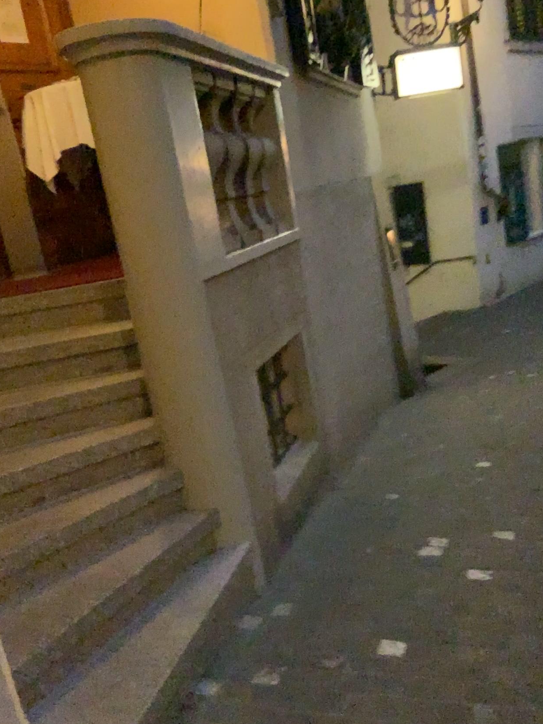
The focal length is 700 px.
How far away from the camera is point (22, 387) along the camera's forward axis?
9.66ft

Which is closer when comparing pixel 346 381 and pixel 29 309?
pixel 29 309

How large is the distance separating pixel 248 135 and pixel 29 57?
1976 mm

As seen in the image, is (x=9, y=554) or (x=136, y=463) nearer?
(x=9, y=554)

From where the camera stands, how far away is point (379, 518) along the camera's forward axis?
3.69 meters

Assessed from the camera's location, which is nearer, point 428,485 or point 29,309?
point 29,309

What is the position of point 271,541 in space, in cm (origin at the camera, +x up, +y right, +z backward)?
(-80, 0, -309)

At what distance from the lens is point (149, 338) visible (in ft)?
8.92

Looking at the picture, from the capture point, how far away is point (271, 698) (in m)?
2.24

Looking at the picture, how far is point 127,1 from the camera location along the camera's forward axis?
4.53 meters

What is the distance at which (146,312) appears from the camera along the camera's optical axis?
2.68 meters

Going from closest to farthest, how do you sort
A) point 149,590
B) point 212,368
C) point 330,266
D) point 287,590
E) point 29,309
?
1. point 149,590
2. point 212,368
3. point 287,590
4. point 29,309
5. point 330,266

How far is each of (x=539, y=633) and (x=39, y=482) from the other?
1914mm

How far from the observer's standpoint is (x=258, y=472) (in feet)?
9.95

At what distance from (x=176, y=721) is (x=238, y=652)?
39 centimetres

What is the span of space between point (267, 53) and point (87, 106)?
1.79m

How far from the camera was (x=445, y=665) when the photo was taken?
231cm

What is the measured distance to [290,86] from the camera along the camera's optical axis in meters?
4.03

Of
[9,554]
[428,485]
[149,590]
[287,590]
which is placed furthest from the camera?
[428,485]

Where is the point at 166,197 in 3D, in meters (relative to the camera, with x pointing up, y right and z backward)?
(0.59, -0.38, -2.52)

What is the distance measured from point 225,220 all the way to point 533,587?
1.98m

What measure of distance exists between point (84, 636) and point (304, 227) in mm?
2631

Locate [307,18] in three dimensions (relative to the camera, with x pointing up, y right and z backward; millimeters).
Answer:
(2068, 216, -4230)
